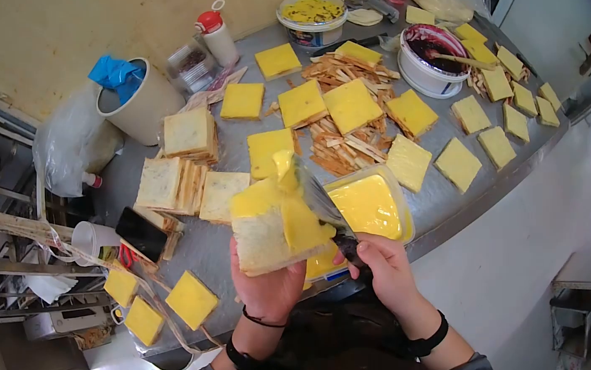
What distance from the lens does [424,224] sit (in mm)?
540

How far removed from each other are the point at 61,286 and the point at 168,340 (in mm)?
382

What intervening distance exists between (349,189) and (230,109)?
35.1 cm

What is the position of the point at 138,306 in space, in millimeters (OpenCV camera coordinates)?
(-409, 311, 529)

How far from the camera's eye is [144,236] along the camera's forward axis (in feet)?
2.850

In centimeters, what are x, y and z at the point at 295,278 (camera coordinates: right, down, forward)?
(0.1, 11.1, 29.6)

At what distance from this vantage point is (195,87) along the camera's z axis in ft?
2.311

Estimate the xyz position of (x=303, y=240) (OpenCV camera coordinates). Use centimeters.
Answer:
(0.9, 5.8, 27.1)

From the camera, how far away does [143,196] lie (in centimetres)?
49.3

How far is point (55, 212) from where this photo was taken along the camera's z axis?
0.551 meters

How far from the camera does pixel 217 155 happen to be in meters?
0.644

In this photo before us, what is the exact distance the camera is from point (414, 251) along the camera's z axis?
52.1 cm

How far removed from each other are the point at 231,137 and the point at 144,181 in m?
0.249

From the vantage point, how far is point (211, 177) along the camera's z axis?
55.8cm

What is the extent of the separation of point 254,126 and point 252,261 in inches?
17.61

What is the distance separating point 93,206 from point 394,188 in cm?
87.4

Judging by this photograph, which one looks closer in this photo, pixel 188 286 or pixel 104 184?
pixel 188 286

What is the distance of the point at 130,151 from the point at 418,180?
810mm

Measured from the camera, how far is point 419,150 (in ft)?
1.838
